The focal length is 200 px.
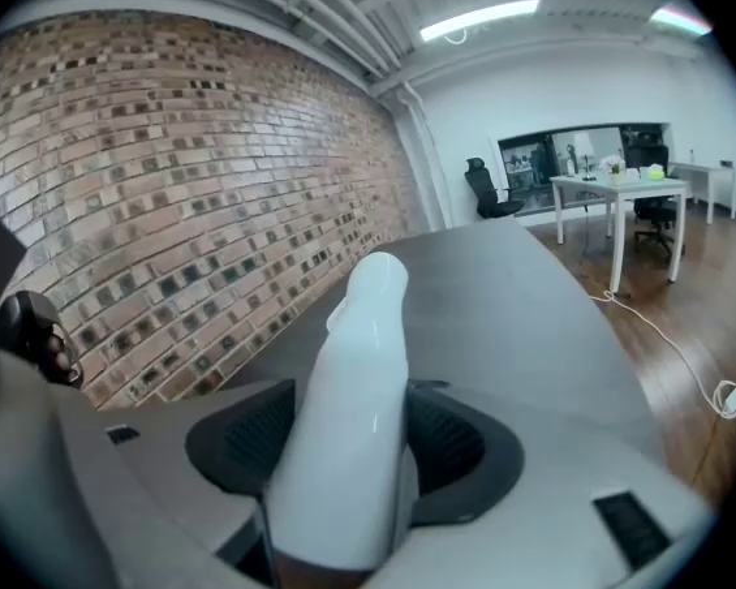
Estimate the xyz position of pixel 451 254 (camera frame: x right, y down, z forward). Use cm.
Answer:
(30.8, -14.3, 69.1)

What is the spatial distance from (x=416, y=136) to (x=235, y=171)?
10.136 feet

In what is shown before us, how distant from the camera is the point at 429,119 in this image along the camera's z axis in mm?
2240

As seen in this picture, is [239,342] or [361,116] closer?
[239,342]

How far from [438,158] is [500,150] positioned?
0.96m

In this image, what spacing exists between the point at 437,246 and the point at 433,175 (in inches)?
96.70

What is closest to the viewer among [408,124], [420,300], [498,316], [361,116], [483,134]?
[498,316]

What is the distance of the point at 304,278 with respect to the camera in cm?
82.9

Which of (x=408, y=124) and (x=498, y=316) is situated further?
(x=408, y=124)

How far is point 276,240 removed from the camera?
71.4cm

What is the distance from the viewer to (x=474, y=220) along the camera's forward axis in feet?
9.14

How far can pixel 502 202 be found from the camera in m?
2.32

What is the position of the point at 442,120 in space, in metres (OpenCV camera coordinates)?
(1.151, -2.511, 2.198)

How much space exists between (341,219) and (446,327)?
93.1cm

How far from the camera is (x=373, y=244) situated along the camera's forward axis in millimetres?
1397

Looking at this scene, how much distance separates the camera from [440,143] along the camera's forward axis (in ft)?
7.82

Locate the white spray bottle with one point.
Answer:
[357, 395]

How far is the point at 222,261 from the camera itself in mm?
527
